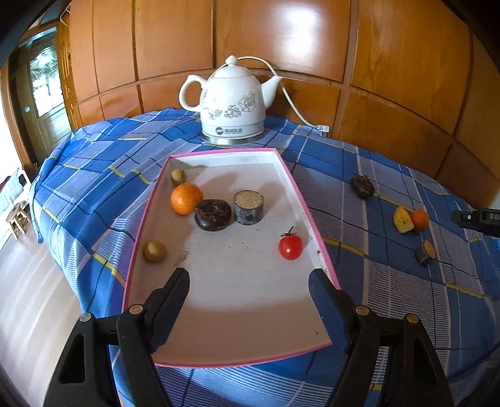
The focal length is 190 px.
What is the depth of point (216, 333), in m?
0.143
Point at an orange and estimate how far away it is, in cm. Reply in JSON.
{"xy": [186, 197], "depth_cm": 22.0}
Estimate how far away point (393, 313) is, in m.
0.150
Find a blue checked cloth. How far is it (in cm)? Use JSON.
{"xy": [91, 191], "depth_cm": 26.6}
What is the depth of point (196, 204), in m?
0.225
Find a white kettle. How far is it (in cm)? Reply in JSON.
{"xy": [233, 105], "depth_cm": 33.0}
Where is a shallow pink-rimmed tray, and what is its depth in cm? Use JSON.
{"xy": [249, 310], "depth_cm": 16.0}
